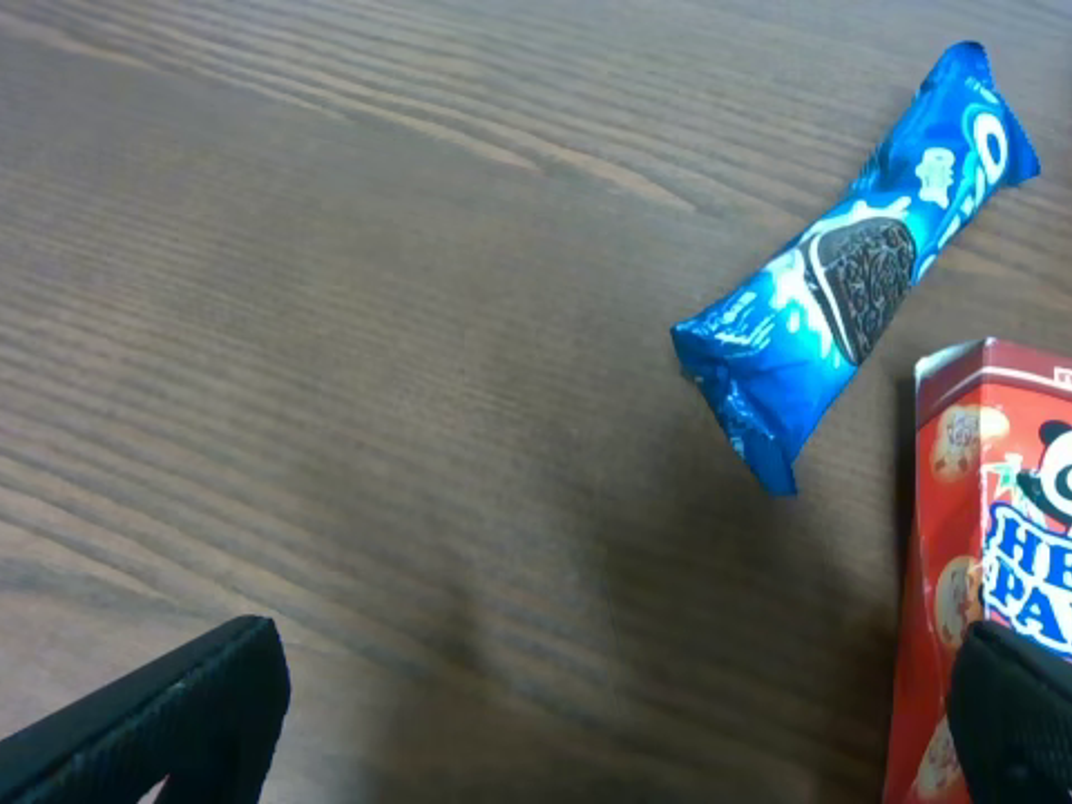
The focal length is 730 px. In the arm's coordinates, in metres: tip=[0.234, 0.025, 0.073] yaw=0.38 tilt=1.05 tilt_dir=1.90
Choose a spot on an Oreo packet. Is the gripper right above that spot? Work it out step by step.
Oreo packet: at (773, 347)
Spot straight below the gripper: (569, 755)
Gap right in the image ≈ 0.045 m
Gap up in the image ≈ 0.090 m
Image right, in the arm's axes = (cos(yaw), sin(yaw)) = (cos(0.38), sin(0.38)) = (0.929, 0.371)
Image up, in the arm's axes = (-sin(yaw), cos(yaw)) = (-0.371, 0.929)
Move = gap right × image right + gap up × image up = 0.045 × (0.929, 0.371) + 0.090 × (-0.371, 0.929) = (0.008, 0.100) m
New position = tip + move = (0.234, 0.025) + (0.008, 0.100) = (0.242, 0.125) m
Distance to move = √(0.008² + 0.100²) = 0.100 m
Lined up (within 0.02 m)? 0.100 ≥ 0.02, so no
